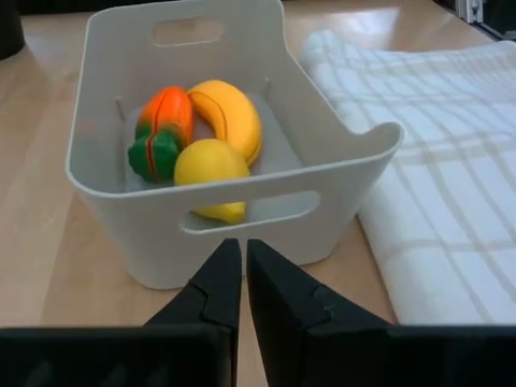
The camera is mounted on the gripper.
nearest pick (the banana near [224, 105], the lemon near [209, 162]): lemon
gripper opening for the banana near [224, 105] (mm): 32
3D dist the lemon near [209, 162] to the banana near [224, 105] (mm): 64
